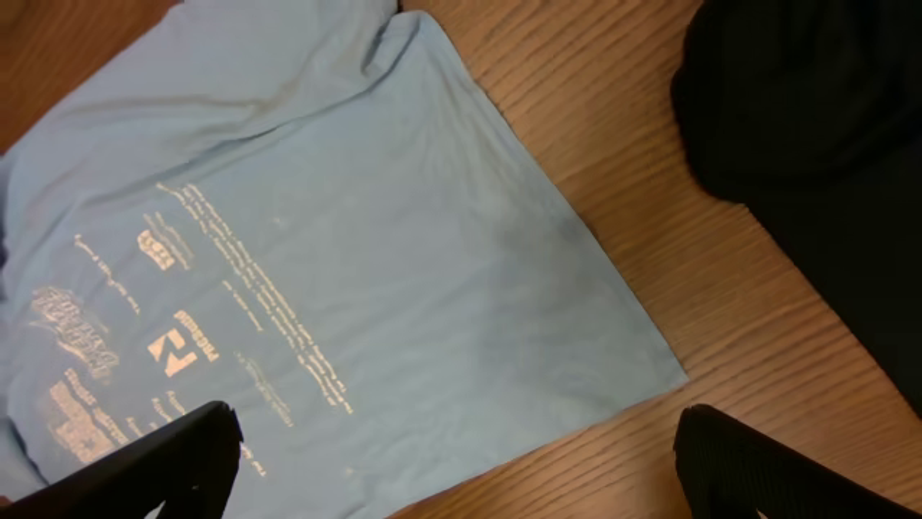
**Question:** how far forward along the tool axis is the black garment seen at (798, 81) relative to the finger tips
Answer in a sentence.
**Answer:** The remaining forward travel before the fingers are even with the black garment seen at (798, 81) is 203 millimeters.

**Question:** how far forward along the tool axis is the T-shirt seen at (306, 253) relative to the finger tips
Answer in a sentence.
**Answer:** The remaining forward travel before the fingers are even with the T-shirt seen at (306, 253) is 288 millimeters.

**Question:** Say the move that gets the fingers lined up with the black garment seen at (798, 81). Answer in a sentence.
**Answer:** To center the black garment seen at (798, 81) on the tool axis, the gripper moves 188 millimeters to the right and 53 millimeters up.

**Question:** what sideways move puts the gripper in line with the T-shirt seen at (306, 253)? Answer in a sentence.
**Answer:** To line the gripper up with the T-shirt seen at (306, 253), it needs to move 130 millimeters to the left.

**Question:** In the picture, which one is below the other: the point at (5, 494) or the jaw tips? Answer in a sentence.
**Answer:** In the picture, the point at (5, 494) is below the jaw tips.

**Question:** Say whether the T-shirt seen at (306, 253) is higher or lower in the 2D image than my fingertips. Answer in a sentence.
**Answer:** In the 2D image, the T-shirt seen at (306, 253) appears higher than the fingertips.

